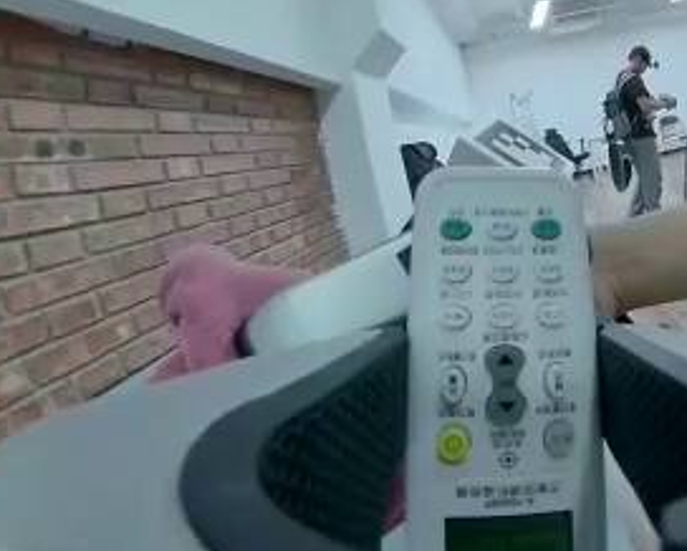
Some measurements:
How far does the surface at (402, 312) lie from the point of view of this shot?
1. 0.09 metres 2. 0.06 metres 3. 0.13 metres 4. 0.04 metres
3.
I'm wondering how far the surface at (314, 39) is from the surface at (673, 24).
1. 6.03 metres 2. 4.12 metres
2.
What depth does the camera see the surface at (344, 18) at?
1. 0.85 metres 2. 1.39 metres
2.
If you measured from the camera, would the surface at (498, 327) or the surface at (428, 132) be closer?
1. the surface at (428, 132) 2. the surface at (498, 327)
2.
